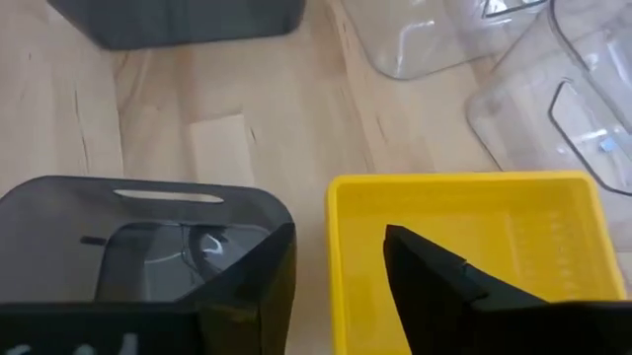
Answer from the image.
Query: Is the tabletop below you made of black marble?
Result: No, the tabletop is light-coloured wood.
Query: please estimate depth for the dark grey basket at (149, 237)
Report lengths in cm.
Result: about 22.1 cm
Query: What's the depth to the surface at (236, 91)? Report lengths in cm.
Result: about 25.9 cm
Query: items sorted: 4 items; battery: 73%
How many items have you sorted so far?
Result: I have sorted 4 items so far.
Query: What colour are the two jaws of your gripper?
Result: My gripper's jaws are black.
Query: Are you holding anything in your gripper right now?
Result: No, my gripper is open with nothing between its jaws.
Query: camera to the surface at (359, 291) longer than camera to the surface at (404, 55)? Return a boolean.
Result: false
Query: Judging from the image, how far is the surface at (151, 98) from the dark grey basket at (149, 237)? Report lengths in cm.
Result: about 10.9 cm
